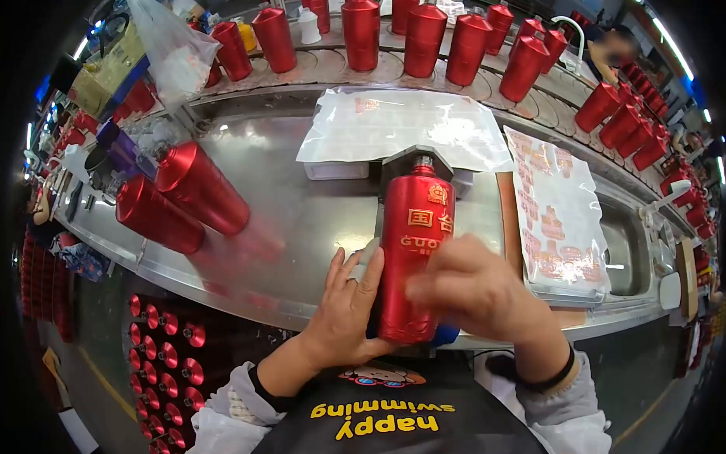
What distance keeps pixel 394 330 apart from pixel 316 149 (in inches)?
10.84

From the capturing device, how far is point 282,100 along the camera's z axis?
494mm

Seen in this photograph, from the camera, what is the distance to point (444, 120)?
0.382 metres

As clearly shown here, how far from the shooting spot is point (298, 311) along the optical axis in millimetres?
329

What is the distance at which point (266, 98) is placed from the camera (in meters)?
0.490

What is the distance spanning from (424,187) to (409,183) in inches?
1.03

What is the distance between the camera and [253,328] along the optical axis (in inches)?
24.37

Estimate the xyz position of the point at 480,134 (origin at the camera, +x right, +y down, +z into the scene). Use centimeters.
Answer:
(20.4, -16.7, 36.4)

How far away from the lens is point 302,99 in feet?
1.593

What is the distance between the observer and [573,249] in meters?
0.353

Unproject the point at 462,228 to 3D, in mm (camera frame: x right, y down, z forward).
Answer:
(166, 1, 377)

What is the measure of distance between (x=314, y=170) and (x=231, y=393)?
364mm

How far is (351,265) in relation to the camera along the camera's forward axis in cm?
27.7

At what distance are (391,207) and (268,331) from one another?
1.989 feet

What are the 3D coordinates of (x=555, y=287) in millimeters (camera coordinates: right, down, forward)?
(348, 107, 317)

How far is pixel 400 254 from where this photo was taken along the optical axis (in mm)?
245
